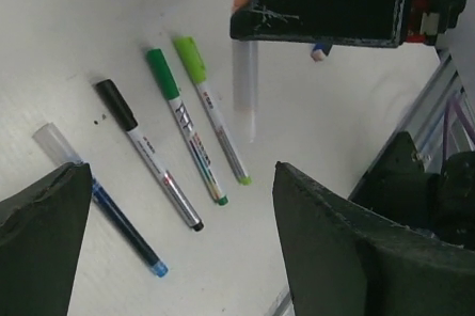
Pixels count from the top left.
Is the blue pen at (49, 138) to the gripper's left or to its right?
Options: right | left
left

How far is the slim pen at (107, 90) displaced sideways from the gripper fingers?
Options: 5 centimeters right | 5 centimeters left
5 centimeters left

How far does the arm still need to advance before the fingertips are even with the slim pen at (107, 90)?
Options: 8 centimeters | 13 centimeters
13 centimeters

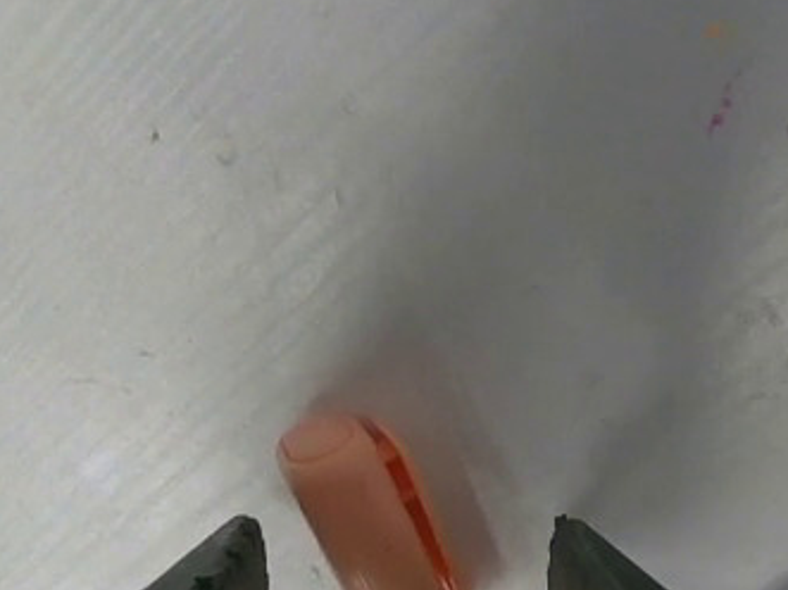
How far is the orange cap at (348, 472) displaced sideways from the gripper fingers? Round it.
1 centimeter left.

